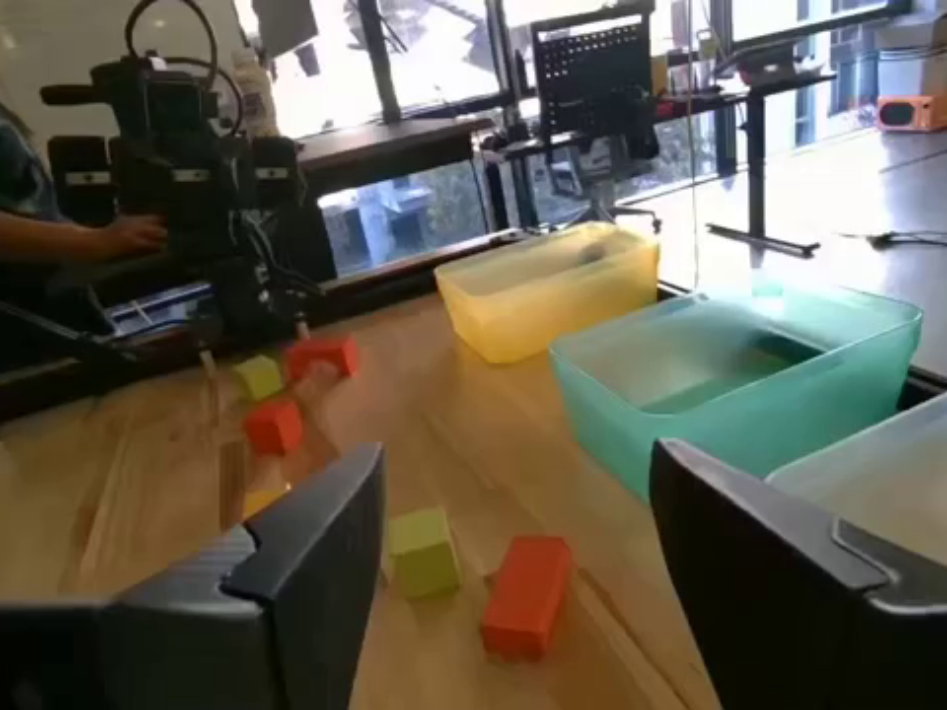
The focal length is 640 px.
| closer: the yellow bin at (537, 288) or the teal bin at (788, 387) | the teal bin |
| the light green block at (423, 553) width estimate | 3.0 cm |
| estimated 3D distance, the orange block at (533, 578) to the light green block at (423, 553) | 5.5 cm |
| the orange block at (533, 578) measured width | 3.1 cm |
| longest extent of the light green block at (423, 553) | 4.2 cm |
